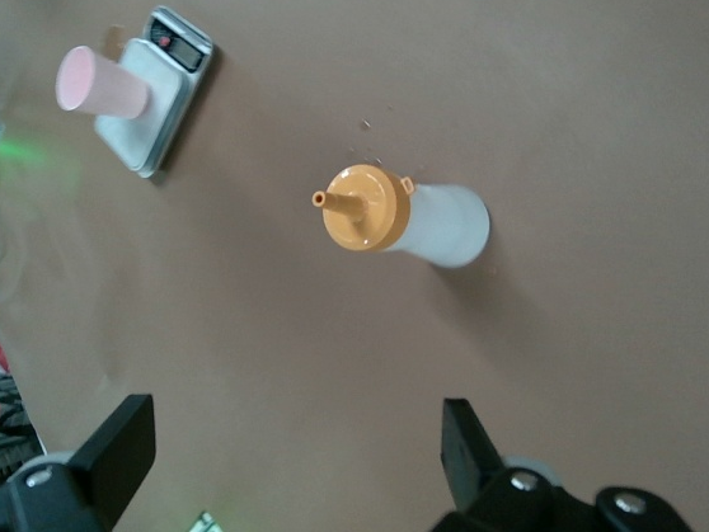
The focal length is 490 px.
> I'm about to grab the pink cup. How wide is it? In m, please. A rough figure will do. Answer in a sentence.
The real-world width of the pink cup is close to 0.07 m.
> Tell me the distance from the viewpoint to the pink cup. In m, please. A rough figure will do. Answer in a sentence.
The picture puts the pink cup at a depth of 0.56 m.
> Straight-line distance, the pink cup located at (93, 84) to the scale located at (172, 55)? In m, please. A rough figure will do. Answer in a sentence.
The pink cup located at (93, 84) and the scale located at (172, 55) sit about 0.12 m from each other.
